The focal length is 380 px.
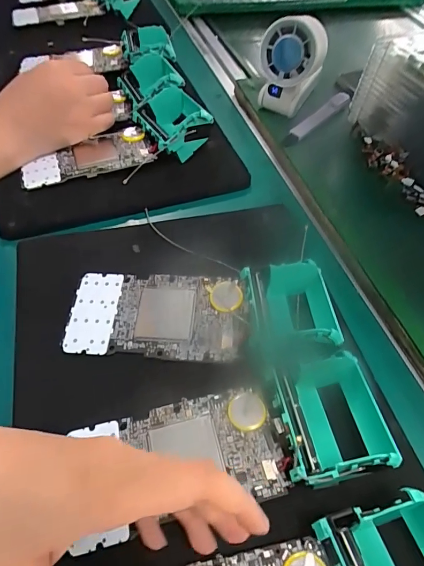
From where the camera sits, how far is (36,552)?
125mm

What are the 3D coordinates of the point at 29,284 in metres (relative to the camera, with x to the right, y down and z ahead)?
(-0.146, 0.002, 0.301)

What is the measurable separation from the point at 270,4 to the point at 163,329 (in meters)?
0.68

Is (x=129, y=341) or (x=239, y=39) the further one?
(x=239, y=39)

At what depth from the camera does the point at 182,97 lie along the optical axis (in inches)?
16.75

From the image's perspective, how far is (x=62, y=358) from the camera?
0.27 meters

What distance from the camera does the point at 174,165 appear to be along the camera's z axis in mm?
399

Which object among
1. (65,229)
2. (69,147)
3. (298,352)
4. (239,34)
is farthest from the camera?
(239,34)

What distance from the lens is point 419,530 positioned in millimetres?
209

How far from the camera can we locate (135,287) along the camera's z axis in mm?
292

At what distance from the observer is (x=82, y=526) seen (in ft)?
0.43

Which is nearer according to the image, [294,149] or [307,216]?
[307,216]

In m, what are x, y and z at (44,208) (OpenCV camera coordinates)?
(-0.160, -0.071, 0.357)

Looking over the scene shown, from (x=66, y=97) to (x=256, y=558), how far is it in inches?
16.52

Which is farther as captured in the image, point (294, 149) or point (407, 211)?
point (294, 149)

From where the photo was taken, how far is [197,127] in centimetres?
38.1

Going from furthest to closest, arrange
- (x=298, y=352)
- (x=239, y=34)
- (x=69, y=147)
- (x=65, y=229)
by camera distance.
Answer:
(x=239, y=34)
(x=69, y=147)
(x=65, y=229)
(x=298, y=352)

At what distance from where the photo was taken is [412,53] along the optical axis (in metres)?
0.38

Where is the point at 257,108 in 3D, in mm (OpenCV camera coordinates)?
(55, -213, 459)

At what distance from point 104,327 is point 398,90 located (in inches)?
15.41

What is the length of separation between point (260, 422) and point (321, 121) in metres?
0.36

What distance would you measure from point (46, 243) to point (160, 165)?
141 millimetres

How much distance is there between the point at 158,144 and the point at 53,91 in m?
0.12
